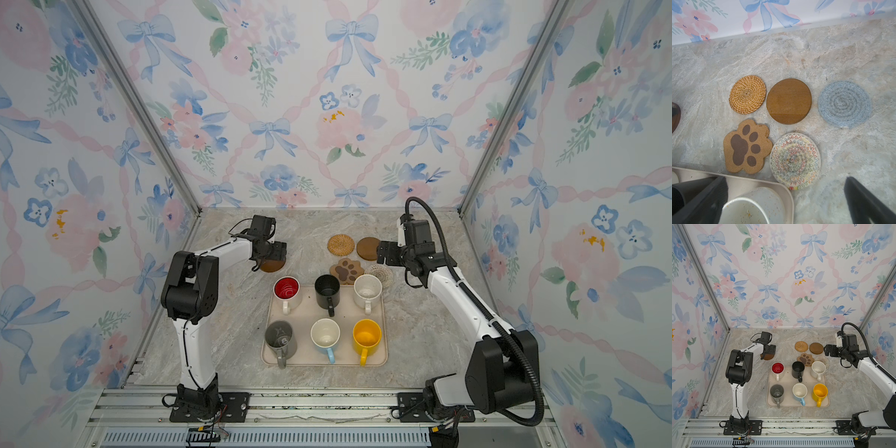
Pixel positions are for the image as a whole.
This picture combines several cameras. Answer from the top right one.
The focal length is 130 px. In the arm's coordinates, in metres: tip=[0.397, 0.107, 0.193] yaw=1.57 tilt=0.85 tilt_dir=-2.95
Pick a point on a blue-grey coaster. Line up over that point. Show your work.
Blue-grey coaster: at (845, 104)
Spot straight below the gripper: (803, 170)
Gap right in the picture ≈ 0.098 m
Gap up in the picture ≈ 0.123 m
Picture right, in the arm's axes = (cos(yaw), sin(yaw)) = (cos(1.57), sin(1.57)) = (0.001, 1.000)
Picture up, in the arm's axes = (-sin(yaw), cos(yaw)) = (-1.000, 0.001)
Move = gap right × picture right + gap up × picture up = 0.098 × (0.001, 1.000) + 0.123 × (-1.000, 0.001) = (-0.123, 0.098) m
Goal = tip + move = (0.397, 0.107) + (-0.123, 0.098) = (0.274, 0.205) m
Distance to move = √((-0.123)² + 0.098²) = 0.157 m
Lined up before the move (within 0.02 m)? 0.157 ≥ 0.02, so no
